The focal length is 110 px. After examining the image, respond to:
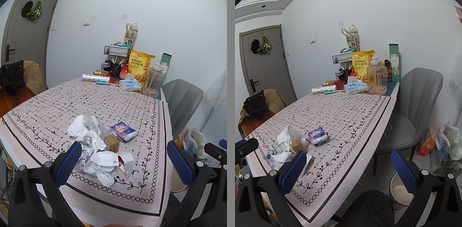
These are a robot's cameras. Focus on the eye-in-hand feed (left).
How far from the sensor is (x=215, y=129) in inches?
30.13

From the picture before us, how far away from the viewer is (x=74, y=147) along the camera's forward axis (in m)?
0.101

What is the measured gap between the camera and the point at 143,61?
763 millimetres

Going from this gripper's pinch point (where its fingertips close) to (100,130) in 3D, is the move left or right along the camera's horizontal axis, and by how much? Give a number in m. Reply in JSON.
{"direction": "left", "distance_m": 0.046}

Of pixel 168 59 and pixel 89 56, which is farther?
pixel 89 56

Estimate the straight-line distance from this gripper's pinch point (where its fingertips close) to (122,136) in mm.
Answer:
177

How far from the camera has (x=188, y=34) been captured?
0.663m

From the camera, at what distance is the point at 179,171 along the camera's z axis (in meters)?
0.073

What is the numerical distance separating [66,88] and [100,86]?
22.4 cm

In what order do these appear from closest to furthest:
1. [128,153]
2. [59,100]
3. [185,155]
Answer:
[185,155] < [128,153] < [59,100]

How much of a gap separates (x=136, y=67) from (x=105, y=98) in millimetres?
433

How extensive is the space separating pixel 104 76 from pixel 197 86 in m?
0.986

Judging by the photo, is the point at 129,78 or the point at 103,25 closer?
the point at 129,78

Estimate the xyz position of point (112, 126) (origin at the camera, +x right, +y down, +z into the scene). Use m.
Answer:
(-0.004, 0.043, 0.343)

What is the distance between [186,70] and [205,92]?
1.128 feet

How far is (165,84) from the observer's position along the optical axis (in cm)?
99.1

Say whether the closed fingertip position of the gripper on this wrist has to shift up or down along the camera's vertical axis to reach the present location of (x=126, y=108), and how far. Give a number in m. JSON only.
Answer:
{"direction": "up", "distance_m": 0.056}

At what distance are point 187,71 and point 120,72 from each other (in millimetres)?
710

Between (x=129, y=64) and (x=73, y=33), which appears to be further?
(x=73, y=33)

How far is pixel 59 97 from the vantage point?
49.5 cm

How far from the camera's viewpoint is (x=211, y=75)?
0.744m

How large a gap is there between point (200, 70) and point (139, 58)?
27.80 inches

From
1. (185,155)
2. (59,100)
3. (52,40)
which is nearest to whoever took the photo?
(185,155)

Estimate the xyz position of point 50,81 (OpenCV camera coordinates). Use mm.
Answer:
(-1166, -563, 1653)

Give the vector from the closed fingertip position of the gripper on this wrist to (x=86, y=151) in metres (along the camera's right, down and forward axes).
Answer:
(-0.072, 0.049, 0.088)

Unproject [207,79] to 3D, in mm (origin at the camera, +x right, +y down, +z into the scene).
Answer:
(1017, -372, 784)

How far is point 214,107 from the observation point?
0.798 m
